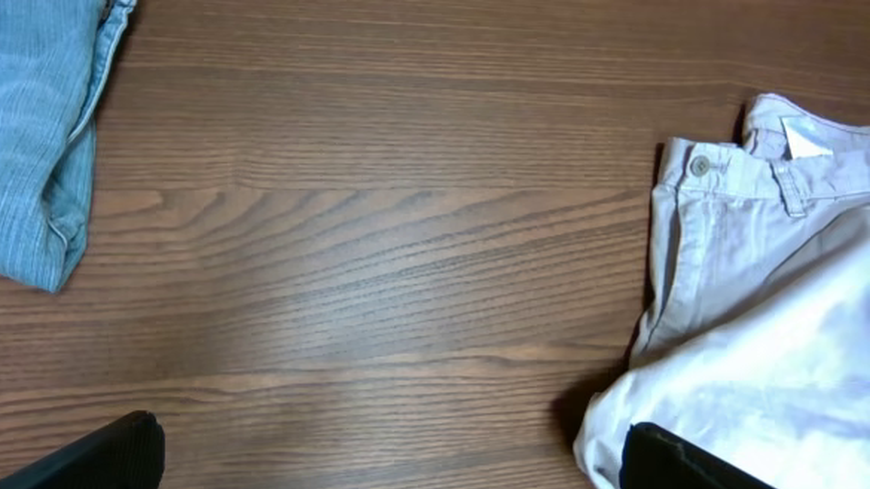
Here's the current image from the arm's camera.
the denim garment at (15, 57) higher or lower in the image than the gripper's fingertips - higher
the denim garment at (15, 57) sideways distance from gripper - left by 21.9 cm
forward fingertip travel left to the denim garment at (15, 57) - 22.9 cm
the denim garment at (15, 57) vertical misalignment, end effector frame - up by 6.0 cm
